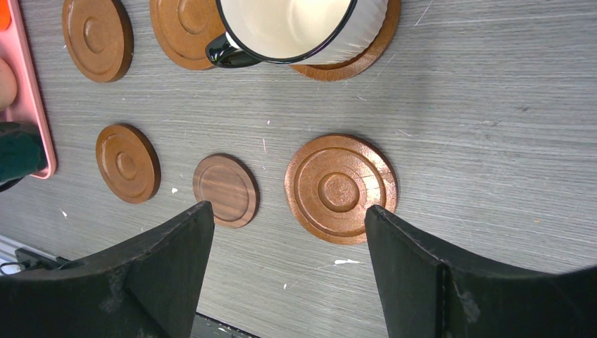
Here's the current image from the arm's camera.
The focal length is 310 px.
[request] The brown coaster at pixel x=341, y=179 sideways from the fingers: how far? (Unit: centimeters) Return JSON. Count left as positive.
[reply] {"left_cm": -4.7}
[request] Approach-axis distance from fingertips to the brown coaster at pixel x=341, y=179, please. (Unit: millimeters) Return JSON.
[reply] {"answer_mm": 97}
